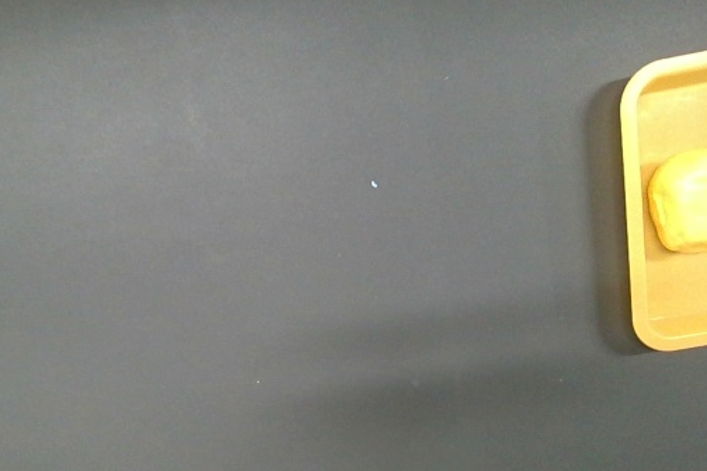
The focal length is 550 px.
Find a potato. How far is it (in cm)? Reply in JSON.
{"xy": [692, 202], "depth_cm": 47.2}
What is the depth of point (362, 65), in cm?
49.5
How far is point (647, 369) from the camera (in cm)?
54.7
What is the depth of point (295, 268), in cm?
53.3
